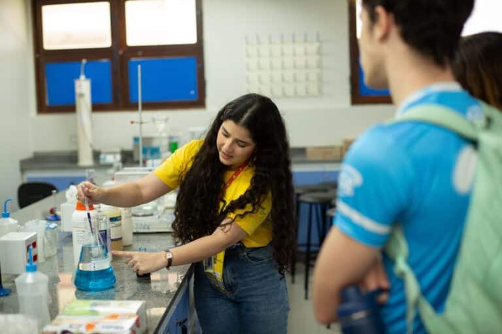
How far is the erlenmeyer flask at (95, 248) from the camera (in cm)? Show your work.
Edges: (97, 216), (83, 291)
Actual span ≈ 23.1 cm
Span in the image = sqrt((97 - 83)^2 + (291 - 216)^2) = 76 px
Focal length ≈ 560 px
Depth = focal length * actual span / span in the image = 560 * 23.1 / 76 = 170.2 cm
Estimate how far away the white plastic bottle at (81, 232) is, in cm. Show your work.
Edges: (93, 205), (73, 261)
Actual span ≈ 20.3 cm
Span in the image = sqrt((93 - 73)^2 + (261 - 205)^2) = 59 px
Depth = focal length * actual span / span in the image = 560 * 20.3 / 59 = 192.7 cm
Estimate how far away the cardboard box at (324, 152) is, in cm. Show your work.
Edges: (305, 153), (342, 153)
Actual span ≈ 32.9 cm
Span in the image = 342 - 305 = 37 px
Depth = focal length * actual span / span in the image = 560 * 32.9 / 37 = 497.9 cm
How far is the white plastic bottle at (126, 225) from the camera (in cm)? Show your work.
Edges: (126, 208), (128, 246)
Actual span ≈ 15.3 cm
Span in the image = sqrt((128 - 126)^2 + (246 - 208)^2) = 38 px
Depth = focal length * actual span / span in the image = 560 * 15.3 / 38 = 225.5 cm
